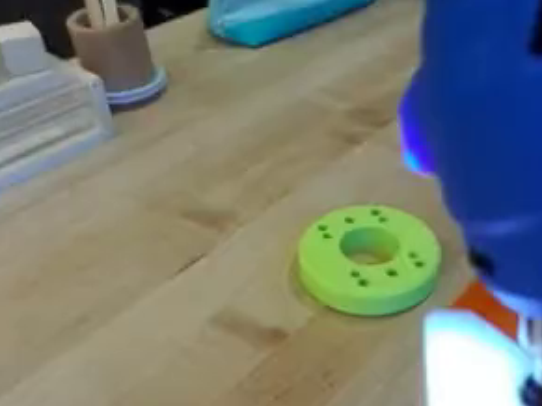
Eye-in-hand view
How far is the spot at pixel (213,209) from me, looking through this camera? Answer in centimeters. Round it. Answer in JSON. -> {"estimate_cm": 49}
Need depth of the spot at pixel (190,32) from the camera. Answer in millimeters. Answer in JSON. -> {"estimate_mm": 751}
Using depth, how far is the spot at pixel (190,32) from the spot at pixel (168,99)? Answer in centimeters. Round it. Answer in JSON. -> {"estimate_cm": 15}
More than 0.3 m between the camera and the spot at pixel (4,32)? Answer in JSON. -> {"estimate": true}
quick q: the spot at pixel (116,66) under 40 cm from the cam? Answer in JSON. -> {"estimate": false}
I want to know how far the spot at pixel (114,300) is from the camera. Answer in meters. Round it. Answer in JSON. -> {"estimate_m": 0.42}
